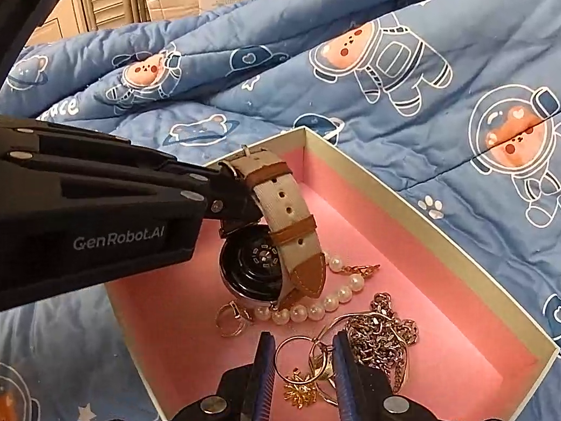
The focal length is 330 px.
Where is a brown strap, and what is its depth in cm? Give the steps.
Pixel: (303, 227)
Endpoints: (273, 241), (315, 222)
Span in pixels = √((315 − 273)² + (241 − 222)²) = 46 px
Physical span ≈ 1.6 cm
Distance = focal length × physical span / span in pixels = 330 × 1.6 / 46 = 11.5 cm
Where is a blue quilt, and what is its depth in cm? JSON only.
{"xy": [549, 110], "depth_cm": 16.5}
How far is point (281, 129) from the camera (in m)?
0.281
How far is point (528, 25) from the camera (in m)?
0.144
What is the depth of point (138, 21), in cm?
90.5
